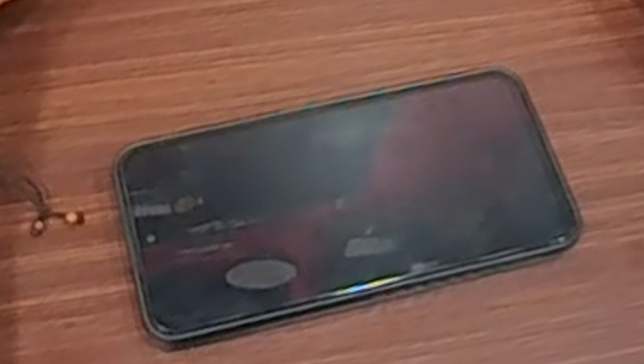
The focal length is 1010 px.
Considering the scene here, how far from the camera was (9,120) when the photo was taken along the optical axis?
393 mm

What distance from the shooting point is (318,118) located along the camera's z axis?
0.392 m

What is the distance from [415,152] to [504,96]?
4.3 centimetres

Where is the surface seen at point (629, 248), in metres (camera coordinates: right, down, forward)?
(0.115, 0.025, 0.383)

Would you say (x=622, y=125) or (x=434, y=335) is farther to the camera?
(x=622, y=125)

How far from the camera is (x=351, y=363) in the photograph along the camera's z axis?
0.355m

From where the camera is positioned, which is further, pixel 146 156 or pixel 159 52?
pixel 159 52

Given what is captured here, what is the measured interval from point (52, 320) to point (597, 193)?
0.211 metres

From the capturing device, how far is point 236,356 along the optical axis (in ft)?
1.168

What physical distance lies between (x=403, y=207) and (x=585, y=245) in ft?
0.232

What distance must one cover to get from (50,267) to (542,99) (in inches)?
8.06

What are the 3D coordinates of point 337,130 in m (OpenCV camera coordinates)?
(0.006, -0.020, 0.388)

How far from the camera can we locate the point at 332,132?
15.28 inches

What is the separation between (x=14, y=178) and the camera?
1.252 ft

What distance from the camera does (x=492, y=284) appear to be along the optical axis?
372 millimetres

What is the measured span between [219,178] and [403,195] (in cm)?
6.9

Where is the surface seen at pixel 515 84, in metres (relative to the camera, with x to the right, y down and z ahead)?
(0.076, -0.038, 0.397)

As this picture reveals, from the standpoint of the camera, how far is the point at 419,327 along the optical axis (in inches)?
14.24

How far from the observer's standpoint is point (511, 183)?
0.378 metres

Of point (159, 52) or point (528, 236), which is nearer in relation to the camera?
point (528, 236)

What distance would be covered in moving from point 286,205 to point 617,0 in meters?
0.178
